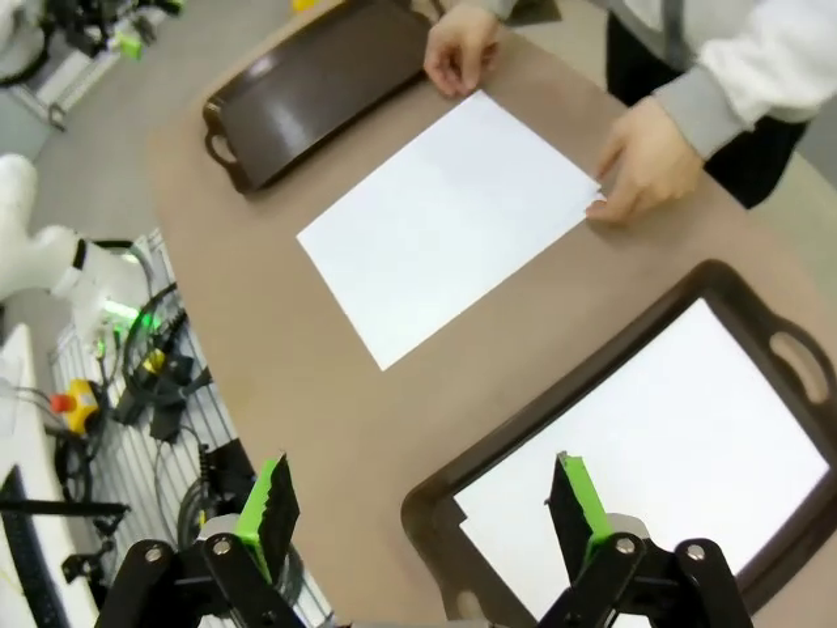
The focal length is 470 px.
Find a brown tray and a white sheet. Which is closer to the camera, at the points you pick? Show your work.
Brown tray: pixel (432, 516), depth ~ 41.0 cm
White sheet: pixel (478, 195), depth ~ 50.6 cm
Comparison: 41.0 < 50.6
Closer: brown tray
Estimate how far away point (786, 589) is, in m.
0.291
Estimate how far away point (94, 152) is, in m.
2.530
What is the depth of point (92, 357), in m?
0.816
